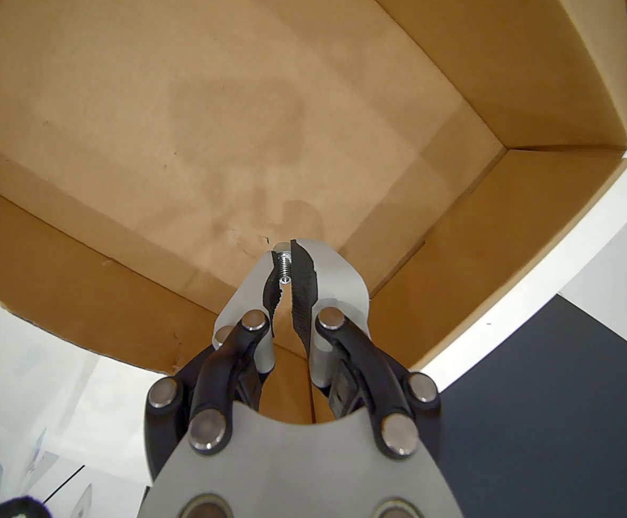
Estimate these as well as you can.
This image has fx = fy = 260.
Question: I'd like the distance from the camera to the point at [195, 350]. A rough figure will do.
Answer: 15 cm

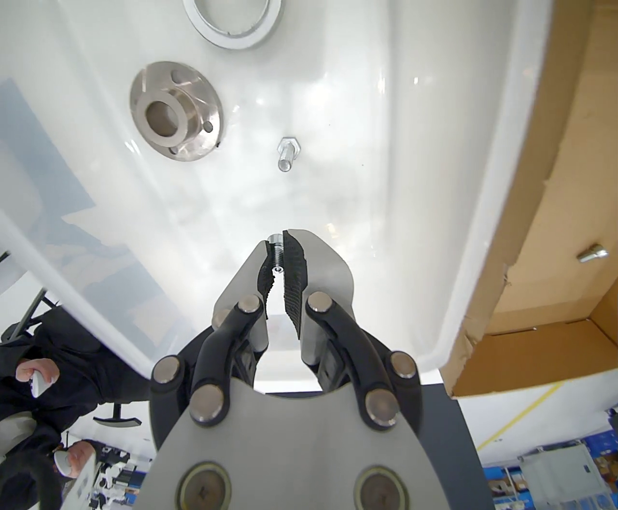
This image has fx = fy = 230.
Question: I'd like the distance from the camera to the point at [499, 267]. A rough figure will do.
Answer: 13 cm

